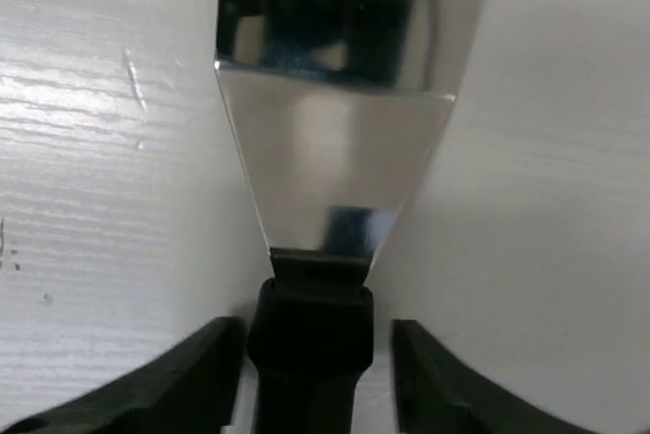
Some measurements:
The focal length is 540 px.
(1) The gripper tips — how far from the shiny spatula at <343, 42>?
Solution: 3.0 inches
